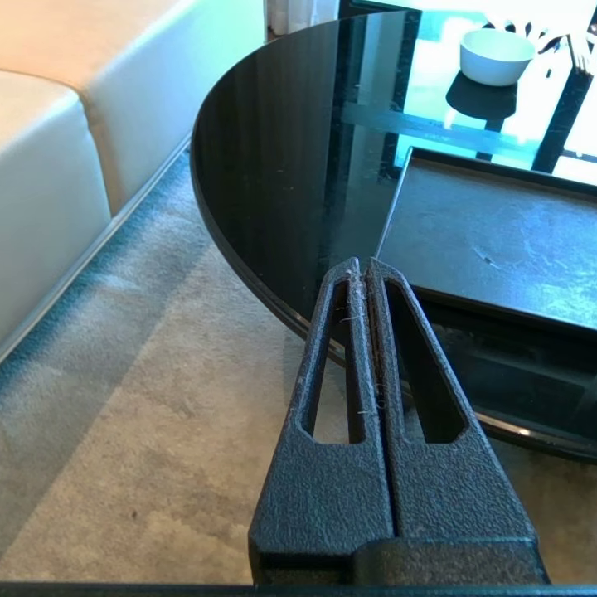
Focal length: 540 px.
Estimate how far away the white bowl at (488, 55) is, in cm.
80.6
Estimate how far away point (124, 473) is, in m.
0.83
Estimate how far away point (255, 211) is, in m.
0.58
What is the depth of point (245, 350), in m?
1.00
